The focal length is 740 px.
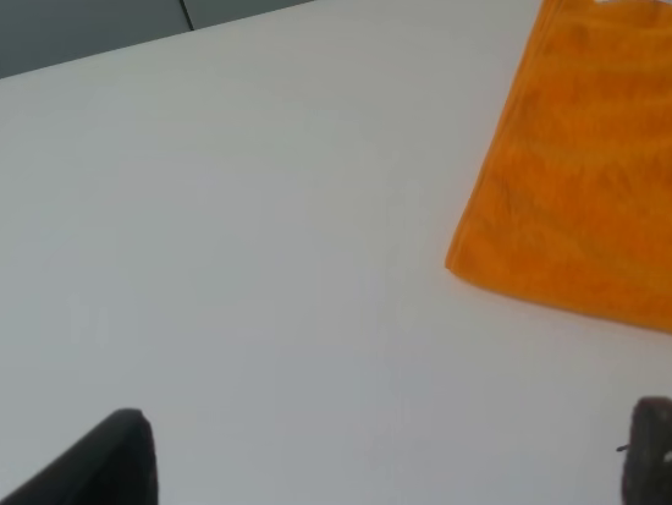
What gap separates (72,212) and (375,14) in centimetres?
30.0

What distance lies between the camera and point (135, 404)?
431mm

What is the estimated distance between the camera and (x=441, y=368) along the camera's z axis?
418mm

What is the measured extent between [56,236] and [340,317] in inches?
8.47

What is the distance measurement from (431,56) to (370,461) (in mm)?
337

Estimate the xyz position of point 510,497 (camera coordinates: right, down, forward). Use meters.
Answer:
(0.086, 0.121, 0.369)

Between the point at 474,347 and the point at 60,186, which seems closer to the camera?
the point at 474,347

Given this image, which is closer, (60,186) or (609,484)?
(609,484)

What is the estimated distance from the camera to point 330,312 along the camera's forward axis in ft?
1.484

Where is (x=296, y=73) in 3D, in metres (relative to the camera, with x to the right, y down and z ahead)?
(-0.032, -0.144, 0.600)

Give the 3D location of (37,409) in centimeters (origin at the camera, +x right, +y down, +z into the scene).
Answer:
(-17.3, 9.0, 43.8)

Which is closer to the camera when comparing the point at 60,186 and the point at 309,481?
the point at 309,481

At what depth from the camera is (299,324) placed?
45.0 cm

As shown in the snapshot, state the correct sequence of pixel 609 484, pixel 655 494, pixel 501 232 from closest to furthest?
1. pixel 655 494
2. pixel 609 484
3. pixel 501 232

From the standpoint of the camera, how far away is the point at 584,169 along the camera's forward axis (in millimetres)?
487

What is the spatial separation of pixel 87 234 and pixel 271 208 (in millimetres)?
129

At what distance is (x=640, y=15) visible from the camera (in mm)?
569

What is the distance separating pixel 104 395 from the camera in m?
0.438

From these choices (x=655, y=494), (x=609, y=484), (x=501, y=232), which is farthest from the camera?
(x=501, y=232)

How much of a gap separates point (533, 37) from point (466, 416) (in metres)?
0.329

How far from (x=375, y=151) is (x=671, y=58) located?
22.3cm

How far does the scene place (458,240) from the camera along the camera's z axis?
469 mm

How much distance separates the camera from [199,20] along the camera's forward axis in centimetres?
77.1
